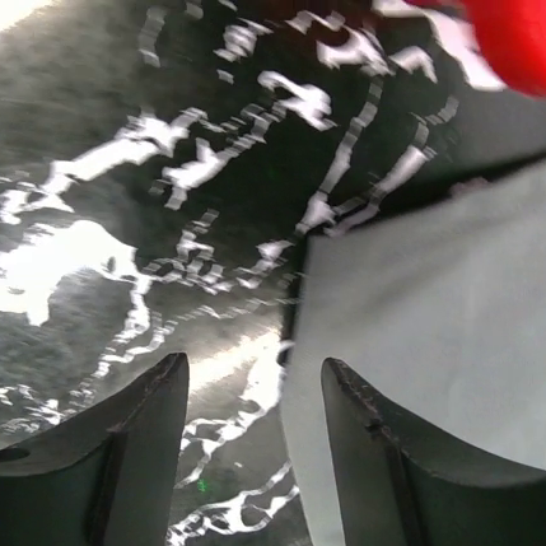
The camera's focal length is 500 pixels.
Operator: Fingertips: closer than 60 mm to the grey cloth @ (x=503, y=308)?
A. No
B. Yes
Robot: A
